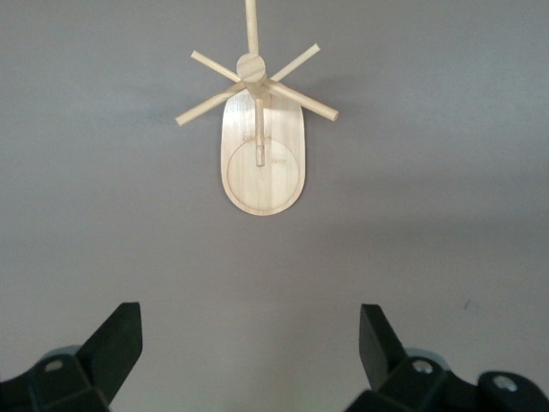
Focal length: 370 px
Distance of the rack at 262,149 from the gripper fingertips in millimeters?
=> 294 mm
